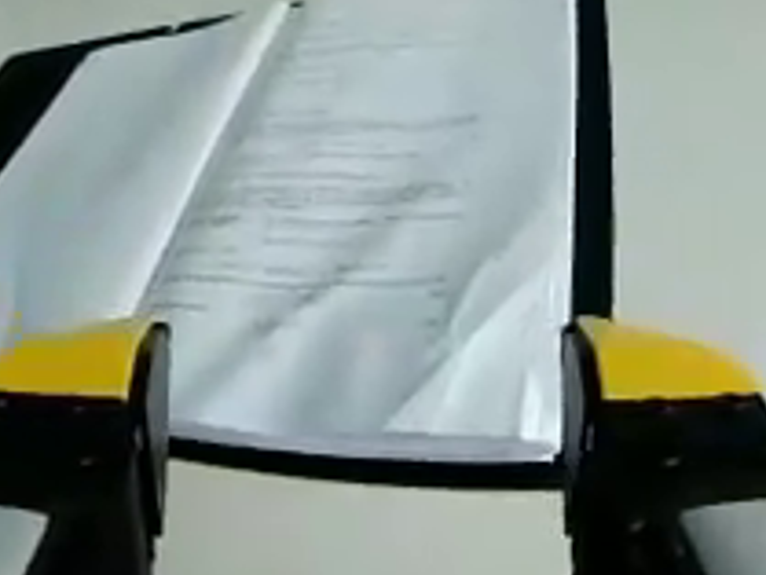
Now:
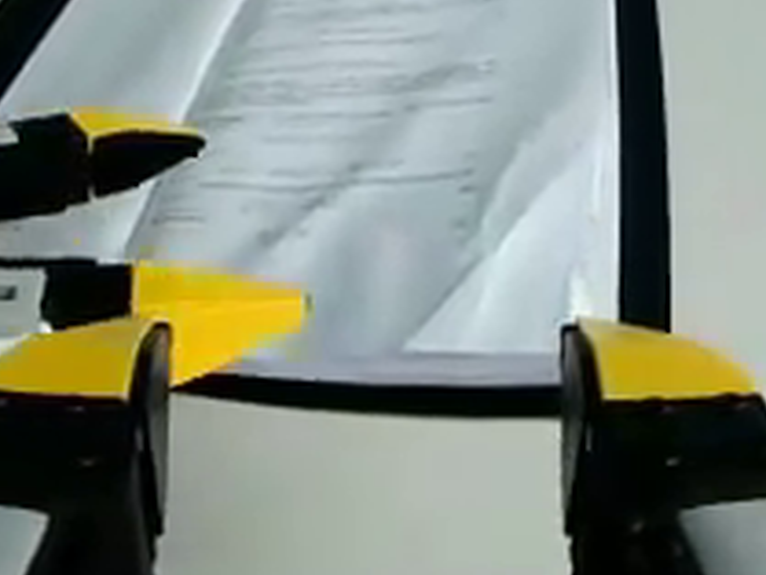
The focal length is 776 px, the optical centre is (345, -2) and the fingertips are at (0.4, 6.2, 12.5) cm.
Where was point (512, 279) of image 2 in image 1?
[476, 373]
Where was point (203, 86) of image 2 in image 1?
[198, 186]
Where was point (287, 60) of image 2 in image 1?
[279, 167]
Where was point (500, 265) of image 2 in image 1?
[466, 361]
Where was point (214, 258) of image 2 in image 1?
[213, 344]
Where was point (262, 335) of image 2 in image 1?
[255, 412]
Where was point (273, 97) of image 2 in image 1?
[265, 200]
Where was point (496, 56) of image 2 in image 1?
[469, 176]
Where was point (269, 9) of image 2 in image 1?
[261, 118]
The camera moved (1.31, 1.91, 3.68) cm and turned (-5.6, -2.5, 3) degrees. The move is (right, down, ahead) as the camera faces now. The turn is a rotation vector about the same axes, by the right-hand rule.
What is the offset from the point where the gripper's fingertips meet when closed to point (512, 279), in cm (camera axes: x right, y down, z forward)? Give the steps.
Match in image 1: (476, 373)
Lens distortion: too large to triangulate
Depth ≈ 20.4 cm
Right of the camera ≈ 4.7 cm
Down from the camera ≈ 7.9 cm
From the fingertips = (right, down, depth) - fingertips = (4.7, 7.9, 20.4) - (0.4, 6.2, 12.5) = (4.3, 1.7, 7.9) cm
If I closed now, would that point be between the fingertips? no
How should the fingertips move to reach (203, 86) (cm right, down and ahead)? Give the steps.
Match in image 1: (198, 186)
Lens distortion: small
With the camera's turn undone = (198, 186) rotated by (5.6, 2.5, -3) degrees = (243, 113)
Disparity in x = 243 - 203 = 40 px
Pixels from centre = 243 - 345 = -102 px
Depth = (focal length * move right - pixels from centre * move ahead) / disparity = (776 * 1.31 - (-102) * 3.68) / 40 = (1016.56 - (-375.36)) / 40 = 1391.92 / 40 = 34.8 cm
Right of the camera = (x - centre x) * depth / focal length = (203 - 345) * 34.8 / 776 = -6.4 cm
Down from the camera = (y - centre y) * depth / focal length = (86 - (-2)) * 34.8 / 776 = 3.9 cm
From the fingertips = (right, down, depth) - fingertips = (-6.4, 3.9, 34.8) - (0.4, 6.2, 12.5) = (-6.8, -2.3, 22.3) cm
If I closed now, would that point be between the fingertips? no
